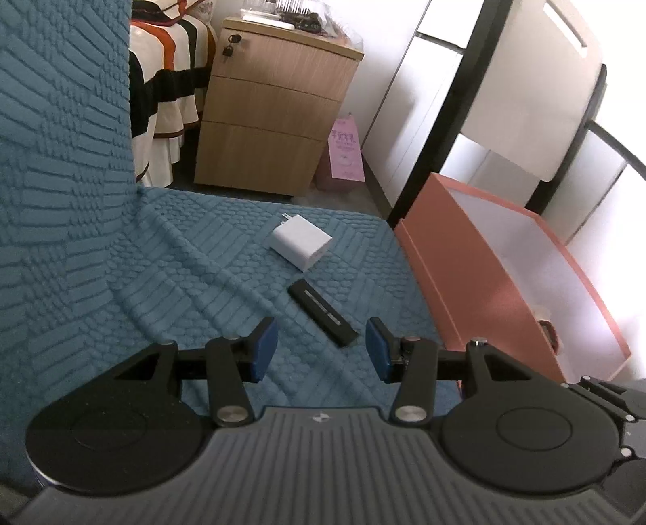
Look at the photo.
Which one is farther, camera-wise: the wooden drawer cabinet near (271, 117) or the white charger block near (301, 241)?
wooden drawer cabinet

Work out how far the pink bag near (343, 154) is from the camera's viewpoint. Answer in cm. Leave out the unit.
119.0

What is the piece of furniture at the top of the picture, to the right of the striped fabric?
It is a wooden cabinet with drawers.

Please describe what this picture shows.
A black gripper is positioned before a blue textured surface holding a white charger block and a small black object, with an open pink box to the right and a wooden drawer cabinet in the background.

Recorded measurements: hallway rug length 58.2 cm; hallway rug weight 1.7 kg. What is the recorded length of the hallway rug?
The recorded length of the hallway rug is 58.2 cm.

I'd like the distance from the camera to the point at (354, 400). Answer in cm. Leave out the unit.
24.5

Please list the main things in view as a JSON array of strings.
["blue textured fabric", "white charger block", "small black rectangular object", "open pink box", "wooden drawer cabinet", "striped fabric", "pink bag", "white and black chair", "black gripper"]

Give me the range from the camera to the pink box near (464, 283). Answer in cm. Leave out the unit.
30.6

